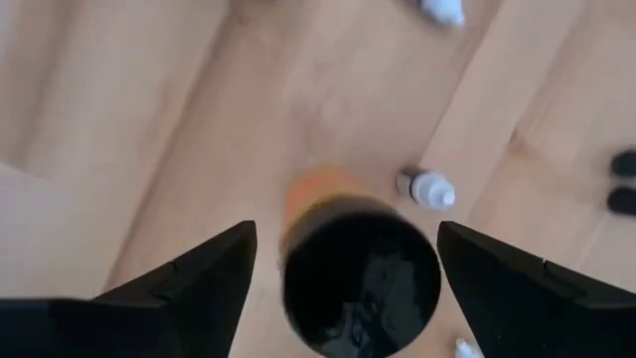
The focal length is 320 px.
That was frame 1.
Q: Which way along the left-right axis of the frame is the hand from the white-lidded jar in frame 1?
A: Left
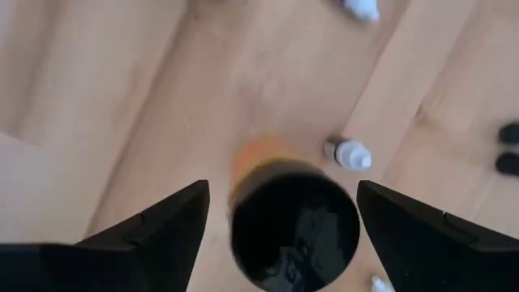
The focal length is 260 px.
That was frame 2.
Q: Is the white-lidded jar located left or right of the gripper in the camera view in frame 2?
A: Right
